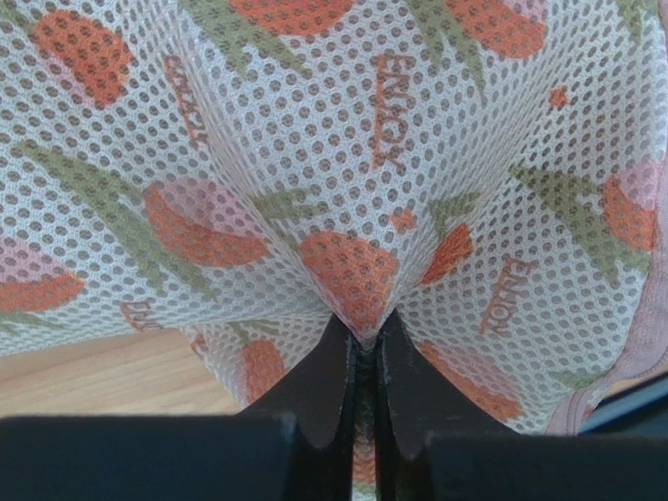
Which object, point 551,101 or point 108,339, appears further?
point 108,339

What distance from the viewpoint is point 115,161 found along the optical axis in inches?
4.64

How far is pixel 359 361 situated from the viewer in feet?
0.354

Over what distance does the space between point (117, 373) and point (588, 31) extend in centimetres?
19.5

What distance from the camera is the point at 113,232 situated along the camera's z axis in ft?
0.394

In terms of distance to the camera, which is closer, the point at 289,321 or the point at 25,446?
the point at 25,446

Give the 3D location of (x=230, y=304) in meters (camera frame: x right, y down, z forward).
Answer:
(-0.024, 0.012, 0.131)

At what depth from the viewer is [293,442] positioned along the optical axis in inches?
1.48

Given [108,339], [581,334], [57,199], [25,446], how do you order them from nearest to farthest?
[25,446] < [57,199] < [581,334] < [108,339]

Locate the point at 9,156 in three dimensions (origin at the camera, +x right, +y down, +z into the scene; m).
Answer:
(-0.063, -0.018, 0.113)

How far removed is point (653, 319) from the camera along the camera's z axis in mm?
134

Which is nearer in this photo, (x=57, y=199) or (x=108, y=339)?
(x=57, y=199)

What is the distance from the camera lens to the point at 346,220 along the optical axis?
10.8 centimetres

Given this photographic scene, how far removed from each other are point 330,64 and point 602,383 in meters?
0.104

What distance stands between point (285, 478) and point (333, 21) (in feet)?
0.301

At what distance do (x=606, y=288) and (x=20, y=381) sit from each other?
200mm

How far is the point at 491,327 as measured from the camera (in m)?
0.146

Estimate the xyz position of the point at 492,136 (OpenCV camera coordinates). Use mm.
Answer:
(34, -25, 118)

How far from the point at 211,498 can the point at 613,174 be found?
4.88 inches

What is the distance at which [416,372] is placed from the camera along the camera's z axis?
0.308 feet

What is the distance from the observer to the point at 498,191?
0.137m

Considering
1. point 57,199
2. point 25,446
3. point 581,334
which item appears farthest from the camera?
point 581,334

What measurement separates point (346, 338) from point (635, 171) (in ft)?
0.254
